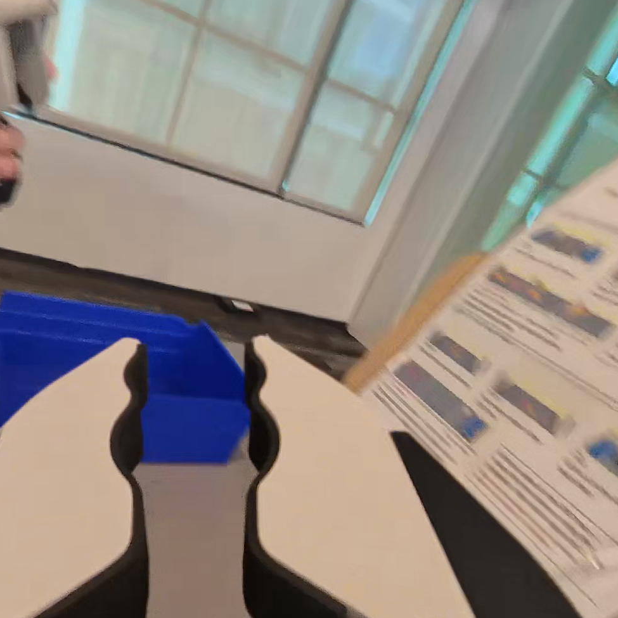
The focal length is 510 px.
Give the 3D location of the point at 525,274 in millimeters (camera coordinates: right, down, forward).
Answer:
(193, -27, 543)

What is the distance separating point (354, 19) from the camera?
3.230m

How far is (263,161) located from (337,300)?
1178 mm

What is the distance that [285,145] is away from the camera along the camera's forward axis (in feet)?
10.919

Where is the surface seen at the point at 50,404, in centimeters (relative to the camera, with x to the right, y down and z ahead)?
(-5.2, 1.9, 9.2)

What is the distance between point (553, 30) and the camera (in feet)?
10.732

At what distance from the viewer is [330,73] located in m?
3.288

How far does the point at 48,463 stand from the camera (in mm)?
78

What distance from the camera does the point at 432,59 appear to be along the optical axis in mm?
3573

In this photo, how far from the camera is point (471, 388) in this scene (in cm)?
50.9

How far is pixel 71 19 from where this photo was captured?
2.509 meters

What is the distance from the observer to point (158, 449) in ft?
1.789

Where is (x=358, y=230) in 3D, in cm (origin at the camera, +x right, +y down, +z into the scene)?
(28.4, -51.6, 379.0)
